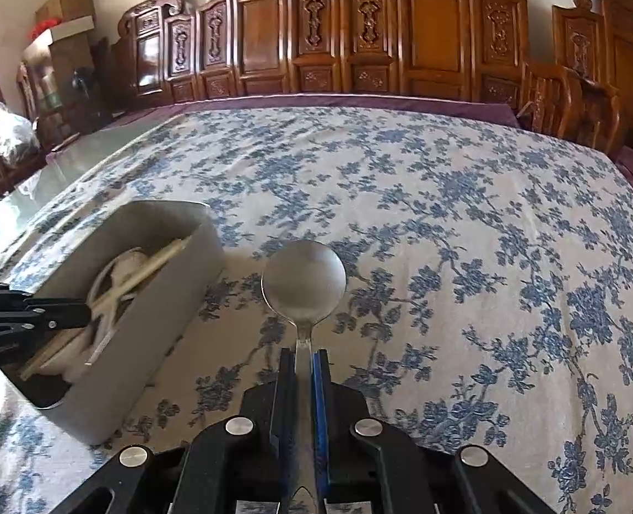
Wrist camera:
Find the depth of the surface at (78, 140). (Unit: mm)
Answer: 1303 mm
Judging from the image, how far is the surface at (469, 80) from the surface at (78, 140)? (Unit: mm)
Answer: 1736 mm
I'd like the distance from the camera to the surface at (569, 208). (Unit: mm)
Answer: 325 mm
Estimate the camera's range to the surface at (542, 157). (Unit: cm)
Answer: 43.5 cm
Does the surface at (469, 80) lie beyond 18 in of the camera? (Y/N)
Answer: Y
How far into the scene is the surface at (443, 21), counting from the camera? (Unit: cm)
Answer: 94.3 cm
